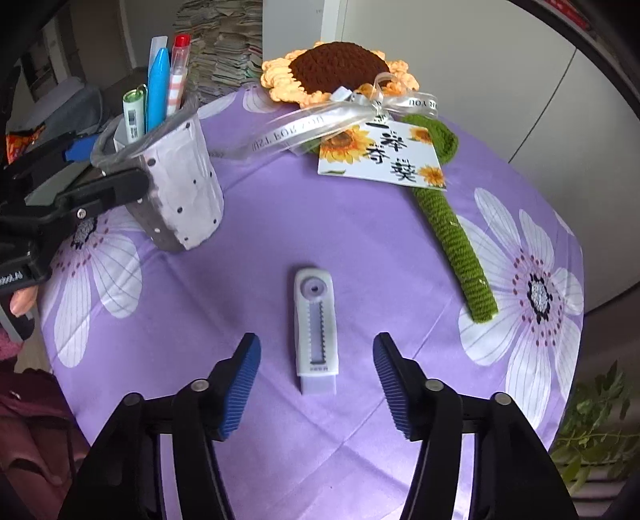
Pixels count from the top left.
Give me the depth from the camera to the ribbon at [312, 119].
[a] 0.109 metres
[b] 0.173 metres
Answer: [b] 0.173 metres
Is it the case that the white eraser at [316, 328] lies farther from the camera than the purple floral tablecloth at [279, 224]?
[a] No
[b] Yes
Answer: [a] No
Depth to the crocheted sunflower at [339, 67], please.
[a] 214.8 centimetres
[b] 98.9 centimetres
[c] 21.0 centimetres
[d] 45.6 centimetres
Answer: [c] 21.0 centimetres
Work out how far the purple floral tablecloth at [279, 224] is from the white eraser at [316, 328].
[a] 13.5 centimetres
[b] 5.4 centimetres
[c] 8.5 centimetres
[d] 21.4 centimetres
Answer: [c] 8.5 centimetres
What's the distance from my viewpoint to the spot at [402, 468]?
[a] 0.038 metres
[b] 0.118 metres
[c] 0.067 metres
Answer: [b] 0.118 metres
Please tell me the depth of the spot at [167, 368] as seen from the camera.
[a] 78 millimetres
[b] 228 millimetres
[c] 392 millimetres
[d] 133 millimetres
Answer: [d] 133 millimetres
